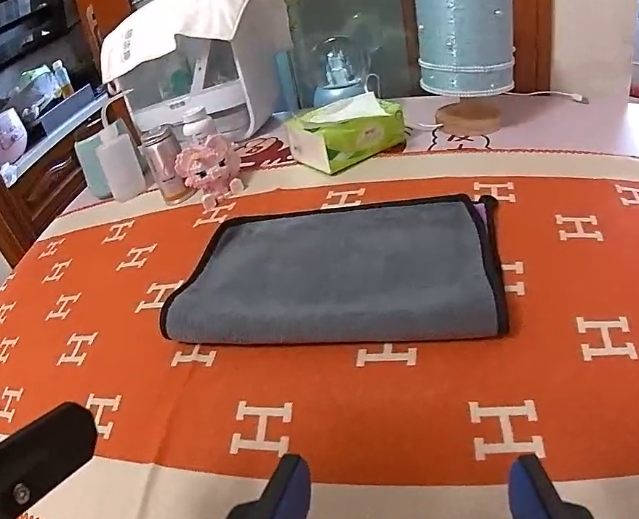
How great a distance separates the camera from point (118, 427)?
345mm

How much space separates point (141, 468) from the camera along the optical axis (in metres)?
0.306

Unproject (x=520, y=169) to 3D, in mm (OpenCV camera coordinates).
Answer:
(243, -121, 508)

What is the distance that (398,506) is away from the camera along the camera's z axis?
0.782ft

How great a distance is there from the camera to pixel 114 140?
26.47 inches

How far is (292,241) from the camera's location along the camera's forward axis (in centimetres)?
46.4

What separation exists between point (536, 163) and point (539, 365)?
1.059ft

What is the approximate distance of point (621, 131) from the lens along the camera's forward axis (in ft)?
1.838

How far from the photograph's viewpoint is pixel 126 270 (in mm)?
537

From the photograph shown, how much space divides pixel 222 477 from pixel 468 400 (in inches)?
7.28

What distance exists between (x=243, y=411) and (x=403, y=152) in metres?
0.418

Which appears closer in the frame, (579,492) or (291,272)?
(579,492)

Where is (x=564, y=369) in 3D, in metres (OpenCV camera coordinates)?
(0.177, 0.076, 0.281)

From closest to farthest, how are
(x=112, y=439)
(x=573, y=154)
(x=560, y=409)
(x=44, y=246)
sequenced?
(x=560, y=409) < (x=112, y=439) < (x=573, y=154) < (x=44, y=246)

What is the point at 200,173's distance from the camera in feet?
1.897

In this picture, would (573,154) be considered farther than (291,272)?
Yes

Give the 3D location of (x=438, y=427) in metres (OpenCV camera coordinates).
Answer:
(0.078, 0.111, 0.274)

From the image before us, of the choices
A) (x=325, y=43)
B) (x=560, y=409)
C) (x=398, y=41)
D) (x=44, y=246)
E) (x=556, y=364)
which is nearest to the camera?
(x=560, y=409)

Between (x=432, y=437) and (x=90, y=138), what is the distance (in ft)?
2.371

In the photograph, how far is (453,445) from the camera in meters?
0.261

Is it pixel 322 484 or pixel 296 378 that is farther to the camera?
pixel 296 378

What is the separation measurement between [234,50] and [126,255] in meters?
0.359

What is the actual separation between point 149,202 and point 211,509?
1.732 ft
